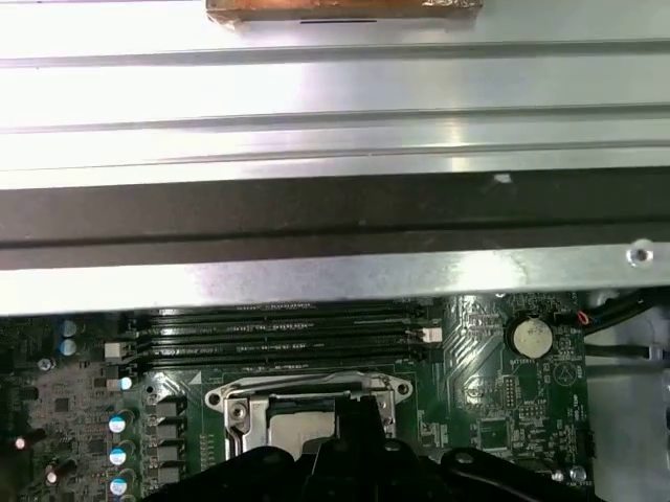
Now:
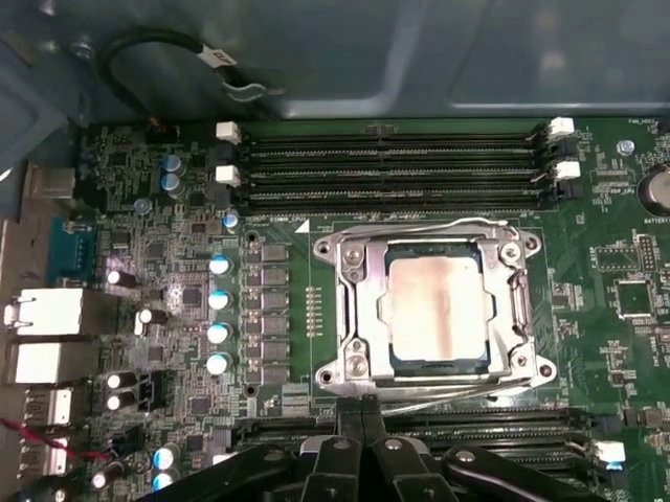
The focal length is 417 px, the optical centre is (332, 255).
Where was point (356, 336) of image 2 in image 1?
hidden
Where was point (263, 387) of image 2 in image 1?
out of view
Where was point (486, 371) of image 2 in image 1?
out of view
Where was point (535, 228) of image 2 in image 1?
[409, 373]
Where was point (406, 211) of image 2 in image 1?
[289, 363]
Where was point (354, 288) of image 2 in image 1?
[240, 438]
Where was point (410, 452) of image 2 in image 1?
on the gripper
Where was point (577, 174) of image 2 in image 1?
[439, 339]
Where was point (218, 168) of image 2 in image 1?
[106, 346]
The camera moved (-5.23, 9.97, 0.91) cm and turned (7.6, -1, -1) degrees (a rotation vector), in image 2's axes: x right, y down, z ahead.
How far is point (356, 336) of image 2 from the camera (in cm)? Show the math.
Same point in image 1: hidden, so can't triangulate
Depth ≈ 17.5 cm
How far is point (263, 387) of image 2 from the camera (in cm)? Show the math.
Same point in image 1: out of view, so can't triangulate
Depth ≈ 17.4 cm
